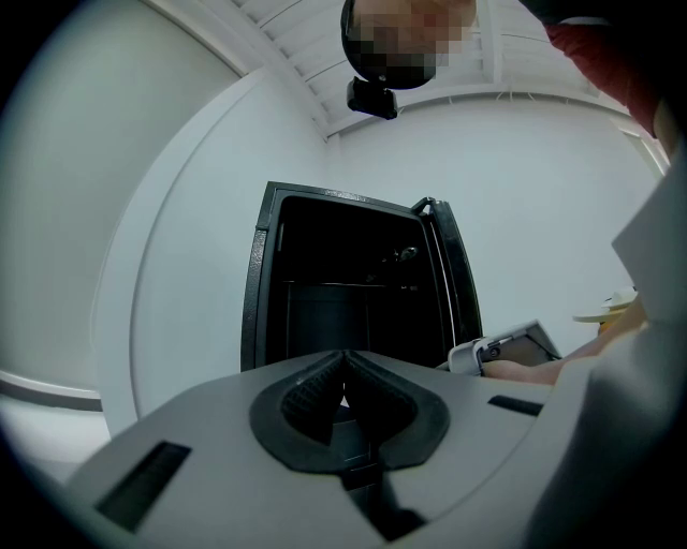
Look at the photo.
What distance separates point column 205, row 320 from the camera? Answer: 39.2 centimeters
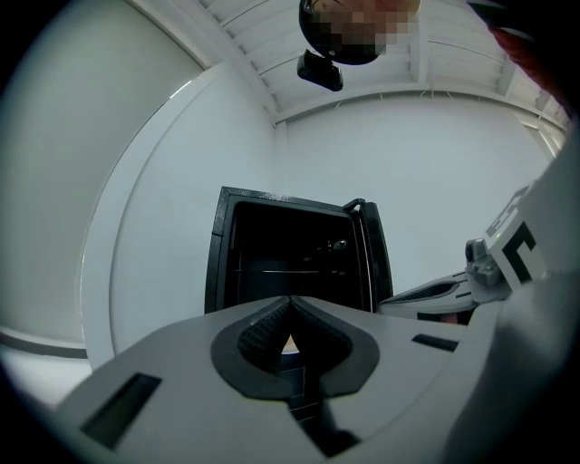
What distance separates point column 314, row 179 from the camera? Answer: 119.6 centimeters
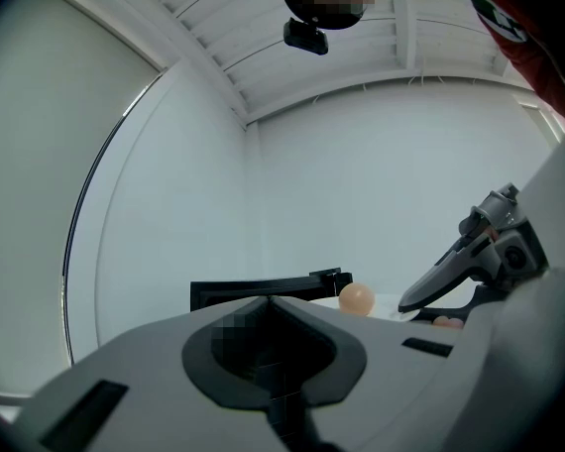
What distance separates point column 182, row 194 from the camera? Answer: 67.6 centimeters
